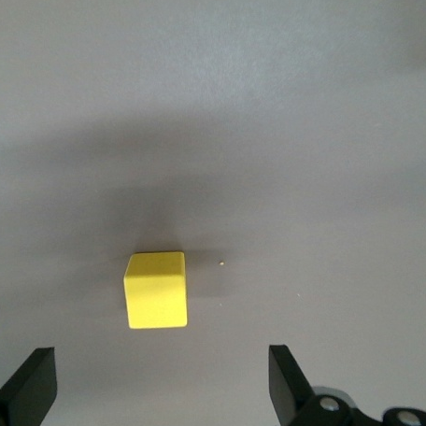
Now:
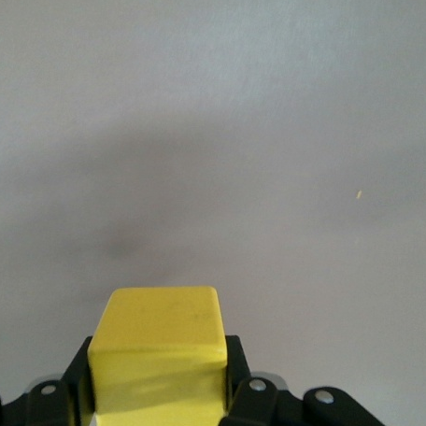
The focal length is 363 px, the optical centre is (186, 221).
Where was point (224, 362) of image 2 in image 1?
on the gripper
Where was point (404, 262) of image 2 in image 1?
[265, 325]
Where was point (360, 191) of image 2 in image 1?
[222, 258]
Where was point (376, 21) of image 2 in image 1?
[233, 107]
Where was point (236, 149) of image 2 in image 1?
[104, 210]
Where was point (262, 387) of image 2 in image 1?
on the gripper
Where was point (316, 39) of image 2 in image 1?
[178, 117]
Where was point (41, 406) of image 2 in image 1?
on the gripper
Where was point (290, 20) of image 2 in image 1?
[153, 97]
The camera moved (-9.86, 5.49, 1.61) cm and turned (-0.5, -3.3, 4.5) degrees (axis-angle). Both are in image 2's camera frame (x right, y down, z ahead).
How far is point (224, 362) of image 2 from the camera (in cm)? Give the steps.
Match in image 1: it moves with the camera, so can't triangulate
Estimated depth ≈ 12.9 cm
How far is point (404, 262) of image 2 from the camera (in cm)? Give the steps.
Match in image 1: (265, 325)
Lens distortion: small
With the camera's turn undone = (265, 325) rotated by (0.5, 3.3, -4.5) degrees = (295, 316)
Disparity in x = 295 - 404 = -109 px
Pixels from centre = 295 - 186 = 109 px
Depth = (focal length * move right - pixels from centre * move ahead) / disparity = (363 * (-9.86) - 109 * 1.61) / (-109) = (-3579.18 - 175.49) / (-109) = -3754.67 / (-109) = 34.4 cm
